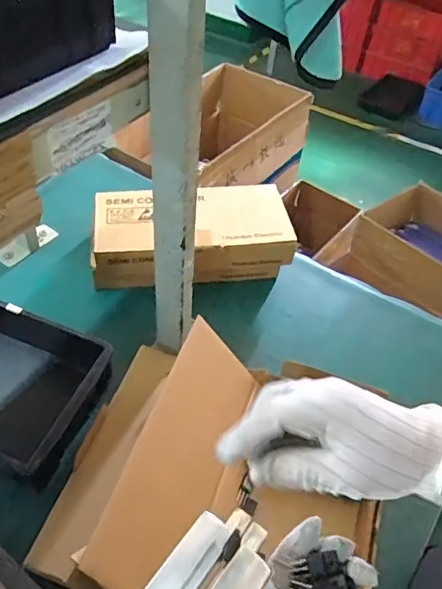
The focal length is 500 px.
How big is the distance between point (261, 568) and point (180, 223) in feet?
1.28

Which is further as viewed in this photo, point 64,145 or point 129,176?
point 129,176

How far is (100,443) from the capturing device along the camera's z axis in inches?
26.04

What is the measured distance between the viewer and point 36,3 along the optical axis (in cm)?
39.5

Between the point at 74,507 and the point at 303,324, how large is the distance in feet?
1.57

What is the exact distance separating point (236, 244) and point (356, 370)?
300 mm

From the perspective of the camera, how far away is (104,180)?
1.08 metres

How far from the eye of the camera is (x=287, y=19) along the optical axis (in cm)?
38.0

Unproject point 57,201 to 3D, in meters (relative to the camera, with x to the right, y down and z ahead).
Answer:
(-0.348, -0.197, 1.045)

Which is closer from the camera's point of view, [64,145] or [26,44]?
[26,44]

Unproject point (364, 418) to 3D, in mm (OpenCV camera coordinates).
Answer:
(93, 81, 337)

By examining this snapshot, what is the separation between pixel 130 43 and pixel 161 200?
17.5 cm

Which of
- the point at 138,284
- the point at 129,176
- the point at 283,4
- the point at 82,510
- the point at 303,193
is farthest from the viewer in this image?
the point at 303,193

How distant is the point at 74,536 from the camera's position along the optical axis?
59.6 centimetres

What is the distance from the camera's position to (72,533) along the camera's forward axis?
1.956 ft

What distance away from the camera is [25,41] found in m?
0.40

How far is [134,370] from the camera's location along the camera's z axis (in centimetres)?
73.1

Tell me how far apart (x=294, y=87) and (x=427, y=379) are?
115.4cm

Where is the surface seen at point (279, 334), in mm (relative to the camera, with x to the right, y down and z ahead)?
(101, 70, 882)

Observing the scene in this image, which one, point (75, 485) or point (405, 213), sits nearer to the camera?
point (75, 485)

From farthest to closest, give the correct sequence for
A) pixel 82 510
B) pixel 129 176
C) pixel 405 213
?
pixel 405 213 → pixel 129 176 → pixel 82 510

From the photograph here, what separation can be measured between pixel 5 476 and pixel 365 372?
59.0cm

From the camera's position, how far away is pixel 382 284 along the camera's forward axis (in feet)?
4.47
